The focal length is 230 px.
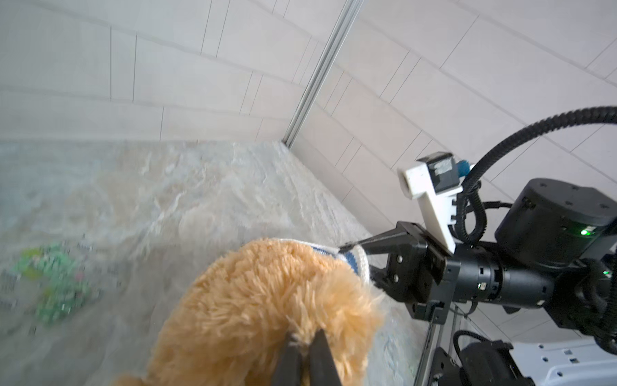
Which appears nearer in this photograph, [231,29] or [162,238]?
[162,238]

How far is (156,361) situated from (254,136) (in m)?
0.758

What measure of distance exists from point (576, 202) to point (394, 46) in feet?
2.070

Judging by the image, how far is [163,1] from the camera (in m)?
0.421

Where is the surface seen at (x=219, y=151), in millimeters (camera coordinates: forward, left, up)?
(632, 246, 104)

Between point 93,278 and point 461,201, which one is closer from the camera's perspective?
point 461,201

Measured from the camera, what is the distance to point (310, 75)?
795mm

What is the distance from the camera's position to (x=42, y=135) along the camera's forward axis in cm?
40.3

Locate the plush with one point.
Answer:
(253, 306)

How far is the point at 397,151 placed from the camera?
0.716 meters

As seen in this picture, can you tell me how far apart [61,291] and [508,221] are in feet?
1.622

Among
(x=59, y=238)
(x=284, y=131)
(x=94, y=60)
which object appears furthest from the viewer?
(x=284, y=131)

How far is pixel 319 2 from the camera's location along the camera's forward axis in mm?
641

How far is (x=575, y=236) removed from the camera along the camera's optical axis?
0.605 ft

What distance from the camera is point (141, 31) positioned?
0.426 metres

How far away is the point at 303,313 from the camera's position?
0.080 m

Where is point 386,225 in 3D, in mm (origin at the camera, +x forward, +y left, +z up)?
(764, -257, -104)

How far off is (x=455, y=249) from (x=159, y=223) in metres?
0.439
